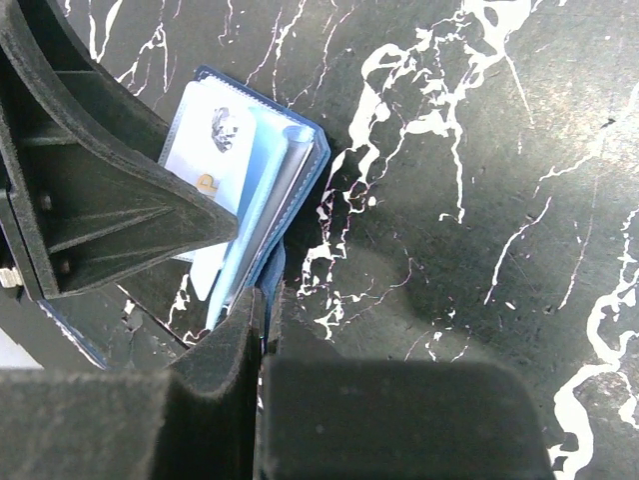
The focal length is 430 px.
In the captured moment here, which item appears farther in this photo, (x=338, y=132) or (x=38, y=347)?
(x=38, y=347)

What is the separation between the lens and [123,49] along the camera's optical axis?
0.918ft

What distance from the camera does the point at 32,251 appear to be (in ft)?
0.46

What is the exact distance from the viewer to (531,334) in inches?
7.74

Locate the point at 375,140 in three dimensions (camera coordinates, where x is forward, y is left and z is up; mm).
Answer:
(216, -27, 49)

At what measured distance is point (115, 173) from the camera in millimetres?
150

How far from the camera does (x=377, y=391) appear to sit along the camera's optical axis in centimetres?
3.2

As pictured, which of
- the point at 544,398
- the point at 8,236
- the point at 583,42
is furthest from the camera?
the point at 544,398

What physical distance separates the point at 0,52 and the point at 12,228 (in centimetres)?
5.4

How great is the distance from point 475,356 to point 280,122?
141 mm

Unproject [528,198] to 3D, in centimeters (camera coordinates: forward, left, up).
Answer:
(19.1, -8.9, 1.8)

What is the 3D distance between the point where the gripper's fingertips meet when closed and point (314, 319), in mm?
98

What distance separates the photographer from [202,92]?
7.77 inches

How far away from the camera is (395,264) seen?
21.9cm

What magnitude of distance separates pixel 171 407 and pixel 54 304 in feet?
1.25

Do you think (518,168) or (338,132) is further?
(338,132)

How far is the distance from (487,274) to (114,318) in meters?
0.26

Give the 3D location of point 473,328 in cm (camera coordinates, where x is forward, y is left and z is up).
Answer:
(20.7, -7.2, -4.1)

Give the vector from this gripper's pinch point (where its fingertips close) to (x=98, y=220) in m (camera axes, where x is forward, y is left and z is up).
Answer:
(0.008, 0.065, 0.026)

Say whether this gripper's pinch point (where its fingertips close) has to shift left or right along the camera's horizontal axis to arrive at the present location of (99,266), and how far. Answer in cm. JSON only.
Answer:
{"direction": "left", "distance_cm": 7.1}

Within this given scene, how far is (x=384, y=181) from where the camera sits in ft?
0.71

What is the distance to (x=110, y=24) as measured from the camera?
0.927ft

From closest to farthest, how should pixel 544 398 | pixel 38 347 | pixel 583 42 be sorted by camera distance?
pixel 583 42
pixel 544 398
pixel 38 347

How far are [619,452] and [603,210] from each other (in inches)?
4.02

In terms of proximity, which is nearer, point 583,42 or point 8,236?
point 8,236

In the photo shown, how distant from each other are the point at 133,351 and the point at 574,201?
293 millimetres

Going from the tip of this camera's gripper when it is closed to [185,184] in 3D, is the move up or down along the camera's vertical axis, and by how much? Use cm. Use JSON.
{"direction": "up", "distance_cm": 4.1}
